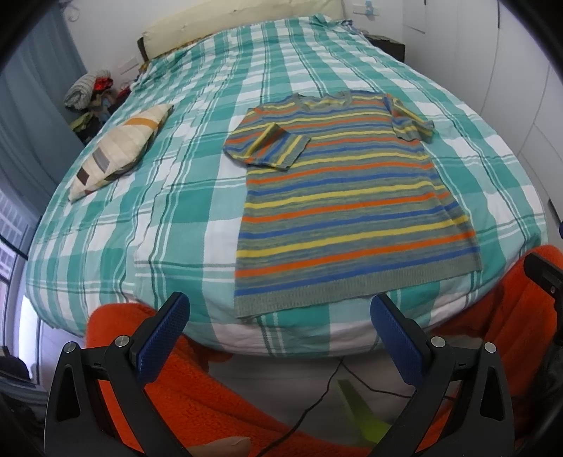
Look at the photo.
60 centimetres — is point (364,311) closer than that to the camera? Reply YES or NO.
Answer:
YES
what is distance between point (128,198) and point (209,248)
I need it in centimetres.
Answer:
29
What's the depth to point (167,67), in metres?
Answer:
1.04
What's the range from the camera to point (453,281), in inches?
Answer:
9
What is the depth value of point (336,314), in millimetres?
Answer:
262
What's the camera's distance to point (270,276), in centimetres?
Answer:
28
